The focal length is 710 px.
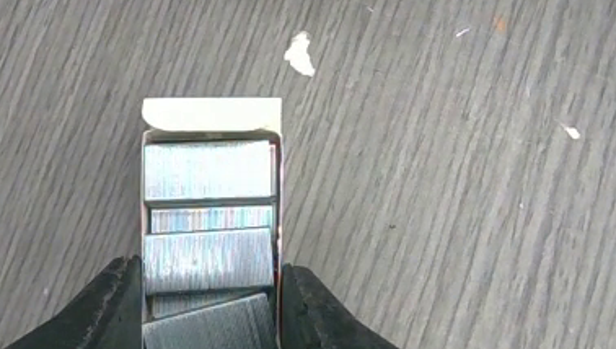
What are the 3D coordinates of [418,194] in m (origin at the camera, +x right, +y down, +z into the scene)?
(0.024, 0.005, 0.159)

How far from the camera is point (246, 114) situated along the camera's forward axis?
0.146m

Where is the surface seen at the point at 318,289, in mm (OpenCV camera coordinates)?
(1, 20, 124)

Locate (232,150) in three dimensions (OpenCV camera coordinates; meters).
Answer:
(-0.016, -0.005, 0.144)

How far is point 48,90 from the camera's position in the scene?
161 mm

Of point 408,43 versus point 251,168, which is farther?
point 408,43

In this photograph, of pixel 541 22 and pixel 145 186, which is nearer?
pixel 145 186

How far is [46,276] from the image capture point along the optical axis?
151 mm

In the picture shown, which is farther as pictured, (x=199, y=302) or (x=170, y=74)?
(x=170, y=74)

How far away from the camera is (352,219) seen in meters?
0.157

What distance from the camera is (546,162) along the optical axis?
0.532ft

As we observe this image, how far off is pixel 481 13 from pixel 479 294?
64 millimetres

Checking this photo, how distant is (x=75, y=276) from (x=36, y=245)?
0.038 feet

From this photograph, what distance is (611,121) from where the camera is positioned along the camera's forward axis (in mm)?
165

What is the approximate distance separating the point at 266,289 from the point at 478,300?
4.6 cm

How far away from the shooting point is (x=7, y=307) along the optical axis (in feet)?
0.491

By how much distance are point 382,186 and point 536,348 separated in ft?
0.153

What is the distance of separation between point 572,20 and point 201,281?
103 mm

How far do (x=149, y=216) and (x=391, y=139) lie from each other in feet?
0.187

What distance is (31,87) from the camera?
0.161 meters

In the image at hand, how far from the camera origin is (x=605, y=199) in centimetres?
16.1
